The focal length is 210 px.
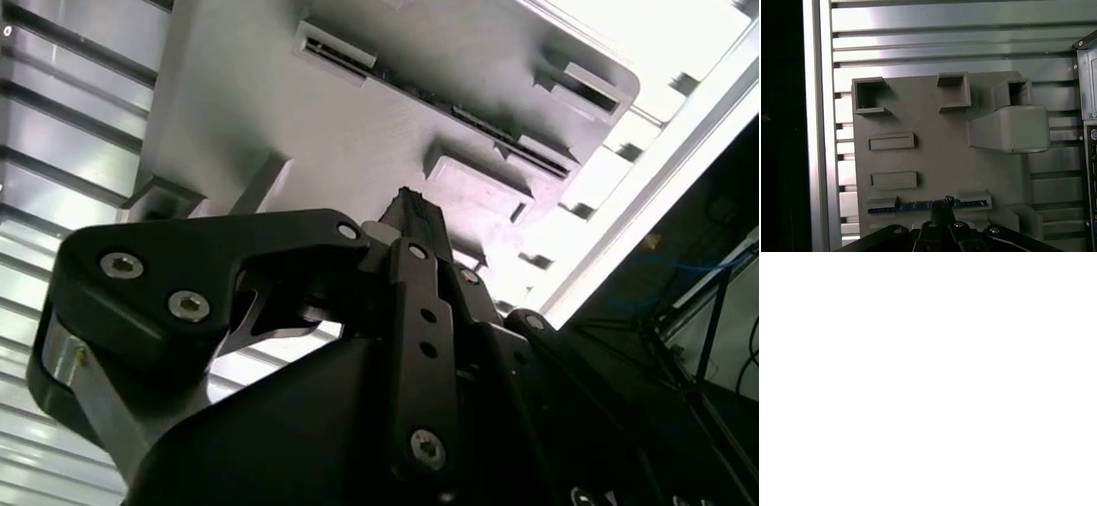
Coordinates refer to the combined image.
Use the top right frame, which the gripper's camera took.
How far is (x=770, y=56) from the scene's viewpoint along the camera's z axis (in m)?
1.056

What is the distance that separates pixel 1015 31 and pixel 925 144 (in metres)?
0.191

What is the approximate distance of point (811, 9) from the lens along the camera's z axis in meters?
0.268

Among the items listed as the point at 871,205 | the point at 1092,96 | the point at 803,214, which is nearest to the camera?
the point at 871,205

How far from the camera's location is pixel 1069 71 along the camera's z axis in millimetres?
274

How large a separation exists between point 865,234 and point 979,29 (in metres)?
0.300

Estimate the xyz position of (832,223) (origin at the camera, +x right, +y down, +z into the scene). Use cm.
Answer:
(-12.0, 12.0, 26.1)

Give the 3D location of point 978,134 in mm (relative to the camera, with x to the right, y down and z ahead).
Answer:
(49, 5, 204)

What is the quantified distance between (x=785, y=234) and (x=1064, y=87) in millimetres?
1327

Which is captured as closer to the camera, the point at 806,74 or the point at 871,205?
the point at 871,205

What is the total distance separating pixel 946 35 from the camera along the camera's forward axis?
0.891 feet

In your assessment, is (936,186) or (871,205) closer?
(871,205)

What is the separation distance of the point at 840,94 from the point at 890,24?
0.112 meters

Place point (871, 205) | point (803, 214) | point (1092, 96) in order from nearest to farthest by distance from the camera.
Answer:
point (871, 205) → point (1092, 96) → point (803, 214)

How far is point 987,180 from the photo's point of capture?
26.0 cm

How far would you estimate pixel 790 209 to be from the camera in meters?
1.049

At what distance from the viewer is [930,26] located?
0.271 metres

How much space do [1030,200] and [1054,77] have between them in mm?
164

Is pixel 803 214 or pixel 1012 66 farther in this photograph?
pixel 803 214

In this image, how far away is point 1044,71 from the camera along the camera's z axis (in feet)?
0.896

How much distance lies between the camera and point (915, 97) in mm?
261

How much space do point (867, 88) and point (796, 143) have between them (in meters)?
1.019

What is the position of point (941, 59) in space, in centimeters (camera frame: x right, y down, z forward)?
(1.7, -9.0, 26.9)
